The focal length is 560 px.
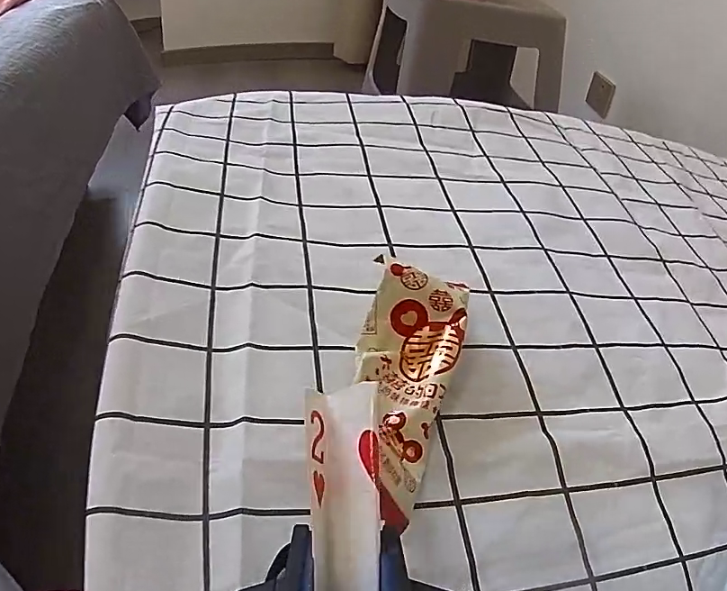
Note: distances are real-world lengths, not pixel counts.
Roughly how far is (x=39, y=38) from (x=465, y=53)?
65.6 centimetres

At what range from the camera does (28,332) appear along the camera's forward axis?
537mm

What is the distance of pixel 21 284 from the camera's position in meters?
0.526

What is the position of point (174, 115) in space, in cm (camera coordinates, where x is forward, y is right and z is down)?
(37.7, -13.4, -13.7)

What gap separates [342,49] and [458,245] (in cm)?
159.7

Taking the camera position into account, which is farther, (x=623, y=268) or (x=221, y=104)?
(x=221, y=104)

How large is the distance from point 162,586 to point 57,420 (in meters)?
0.646

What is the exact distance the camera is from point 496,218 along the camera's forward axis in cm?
34.0

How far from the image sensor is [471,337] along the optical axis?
0.258m

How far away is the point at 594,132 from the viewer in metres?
0.488

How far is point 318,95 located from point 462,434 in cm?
33.6

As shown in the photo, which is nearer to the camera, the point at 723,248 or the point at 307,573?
the point at 307,573

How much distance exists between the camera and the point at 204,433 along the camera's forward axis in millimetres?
201

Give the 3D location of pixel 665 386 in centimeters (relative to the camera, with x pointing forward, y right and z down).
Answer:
(25.0, 15.4, 3.9)

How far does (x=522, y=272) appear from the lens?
30.1 cm

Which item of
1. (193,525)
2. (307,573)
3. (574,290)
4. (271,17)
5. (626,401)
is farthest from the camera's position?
(271,17)

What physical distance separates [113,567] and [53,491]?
0.554 m

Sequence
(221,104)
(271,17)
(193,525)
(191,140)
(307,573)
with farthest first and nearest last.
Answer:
1. (271,17)
2. (221,104)
3. (191,140)
4. (193,525)
5. (307,573)

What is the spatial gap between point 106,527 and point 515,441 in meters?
0.161

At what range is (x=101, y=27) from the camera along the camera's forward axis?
0.792 m

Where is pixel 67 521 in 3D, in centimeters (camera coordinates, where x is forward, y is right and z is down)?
(55.1, -35.5, 25.3)

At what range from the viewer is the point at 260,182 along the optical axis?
0.335m

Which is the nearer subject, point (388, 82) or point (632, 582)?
point (632, 582)
